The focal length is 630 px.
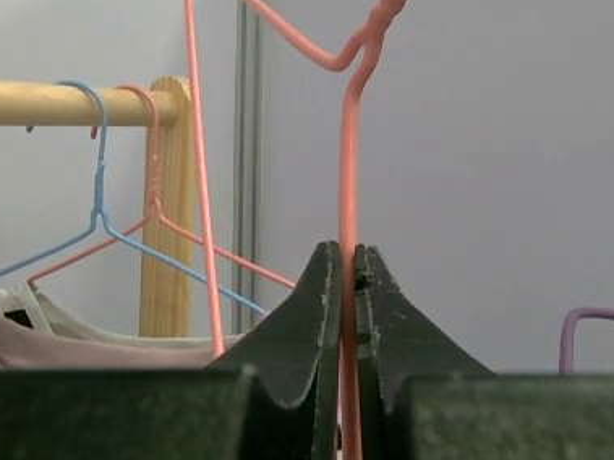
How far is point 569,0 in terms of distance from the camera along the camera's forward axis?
0.700 metres

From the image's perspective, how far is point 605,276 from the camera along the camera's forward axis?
2.374 feet

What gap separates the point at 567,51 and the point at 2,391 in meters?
0.780

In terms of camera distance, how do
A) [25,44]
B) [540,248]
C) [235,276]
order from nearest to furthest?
[25,44] < [540,248] < [235,276]

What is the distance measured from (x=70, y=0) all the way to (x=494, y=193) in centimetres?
55.6

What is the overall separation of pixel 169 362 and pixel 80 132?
38.4 cm

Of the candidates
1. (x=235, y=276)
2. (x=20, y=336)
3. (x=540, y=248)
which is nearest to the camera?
(x=20, y=336)

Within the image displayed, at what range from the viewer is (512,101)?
755 mm

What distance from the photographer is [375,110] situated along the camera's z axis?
0.864 metres

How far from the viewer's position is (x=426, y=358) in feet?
0.274

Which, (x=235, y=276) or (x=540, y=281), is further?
(x=235, y=276)

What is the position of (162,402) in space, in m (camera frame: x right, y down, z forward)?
(-0.007, 0.009, 0.035)

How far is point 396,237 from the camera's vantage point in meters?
0.875

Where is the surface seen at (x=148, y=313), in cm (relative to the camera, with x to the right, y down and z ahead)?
(-13.6, 7.1, 56.8)

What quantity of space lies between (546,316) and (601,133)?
0.235 meters

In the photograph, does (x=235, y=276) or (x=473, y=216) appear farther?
(x=235, y=276)

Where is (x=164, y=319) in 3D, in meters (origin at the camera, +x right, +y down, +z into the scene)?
(-0.120, 0.076, 0.558)

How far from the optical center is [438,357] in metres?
0.083

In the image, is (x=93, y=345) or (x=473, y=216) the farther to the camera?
(x=473, y=216)

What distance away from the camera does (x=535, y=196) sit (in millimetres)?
756

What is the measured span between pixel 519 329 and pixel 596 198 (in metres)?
0.195

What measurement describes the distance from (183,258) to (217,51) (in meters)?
0.490

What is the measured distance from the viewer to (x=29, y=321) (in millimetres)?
554
